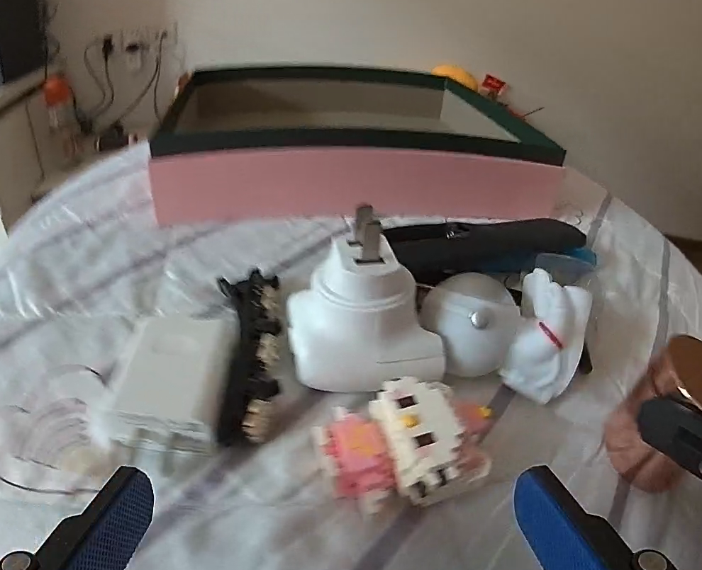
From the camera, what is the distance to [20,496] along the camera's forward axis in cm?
10.9

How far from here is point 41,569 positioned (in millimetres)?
53

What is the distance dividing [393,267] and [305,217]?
0.137 m

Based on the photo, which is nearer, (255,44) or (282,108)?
(282,108)

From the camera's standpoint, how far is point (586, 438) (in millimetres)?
156

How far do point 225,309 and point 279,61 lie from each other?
1.234 meters

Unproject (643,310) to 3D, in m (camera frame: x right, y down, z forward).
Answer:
(0.185, 0.010, 0.231)

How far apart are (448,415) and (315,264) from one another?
12.5 centimetres

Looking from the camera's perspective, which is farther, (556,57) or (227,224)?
(556,57)

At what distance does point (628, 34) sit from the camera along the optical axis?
1.258m

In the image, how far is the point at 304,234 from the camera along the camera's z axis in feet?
0.839

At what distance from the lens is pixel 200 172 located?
0.790 ft

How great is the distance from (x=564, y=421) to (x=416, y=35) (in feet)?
4.476

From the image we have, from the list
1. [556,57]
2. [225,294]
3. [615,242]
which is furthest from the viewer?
[556,57]

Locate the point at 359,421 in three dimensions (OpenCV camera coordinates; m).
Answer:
(0.003, 0.043, 0.135)

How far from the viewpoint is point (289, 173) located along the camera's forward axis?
254mm

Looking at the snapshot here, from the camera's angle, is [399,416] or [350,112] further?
[350,112]

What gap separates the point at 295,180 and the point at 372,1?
47.12 inches

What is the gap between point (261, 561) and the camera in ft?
0.356

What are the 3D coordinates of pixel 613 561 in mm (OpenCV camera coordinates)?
(52, 50, 60)

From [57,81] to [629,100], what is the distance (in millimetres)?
1989

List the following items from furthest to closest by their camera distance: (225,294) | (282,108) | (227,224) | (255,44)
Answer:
(255,44)
(282,108)
(227,224)
(225,294)

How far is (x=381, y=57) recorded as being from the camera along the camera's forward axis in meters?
1.250
